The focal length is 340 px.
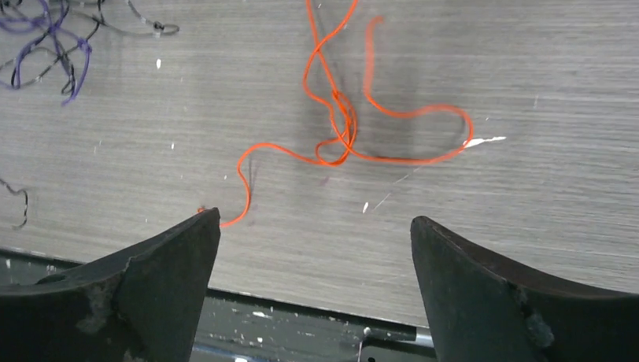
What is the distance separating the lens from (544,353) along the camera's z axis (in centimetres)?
6.4

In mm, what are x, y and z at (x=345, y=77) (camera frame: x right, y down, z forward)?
(17, -68, 224)

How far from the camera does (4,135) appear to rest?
307 millimetres

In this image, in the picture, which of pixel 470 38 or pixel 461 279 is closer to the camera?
pixel 461 279

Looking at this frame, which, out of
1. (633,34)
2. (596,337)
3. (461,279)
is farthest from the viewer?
(633,34)

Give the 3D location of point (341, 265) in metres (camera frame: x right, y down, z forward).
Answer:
(0.017, 0.067, 0.267)

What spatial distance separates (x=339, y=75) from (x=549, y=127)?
0.134m

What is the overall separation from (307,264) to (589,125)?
0.694 feet

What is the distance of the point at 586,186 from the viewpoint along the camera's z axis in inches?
8.28

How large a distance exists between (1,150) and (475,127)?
0.406 m

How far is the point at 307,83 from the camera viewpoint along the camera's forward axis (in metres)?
0.231

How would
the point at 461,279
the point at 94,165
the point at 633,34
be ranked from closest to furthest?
1. the point at 461,279
2. the point at 633,34
3. the point at 94,165

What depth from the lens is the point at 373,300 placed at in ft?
0.886

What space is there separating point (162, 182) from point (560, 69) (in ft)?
0.957

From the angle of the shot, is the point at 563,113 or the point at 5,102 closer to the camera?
the point at 563,113

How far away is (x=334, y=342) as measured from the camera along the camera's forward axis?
0.954 ft

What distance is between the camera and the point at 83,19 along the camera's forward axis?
25.5 centimetres

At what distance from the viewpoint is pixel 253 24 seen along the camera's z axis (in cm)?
22.7

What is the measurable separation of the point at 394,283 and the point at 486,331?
18.3 centimetres

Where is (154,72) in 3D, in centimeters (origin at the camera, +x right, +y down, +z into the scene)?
(-12.4, -8.1, 25.4)

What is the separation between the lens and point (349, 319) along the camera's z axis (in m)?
0.282

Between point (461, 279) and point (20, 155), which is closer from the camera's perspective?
point (461, 279)

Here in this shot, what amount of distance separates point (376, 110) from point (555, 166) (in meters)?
0.118
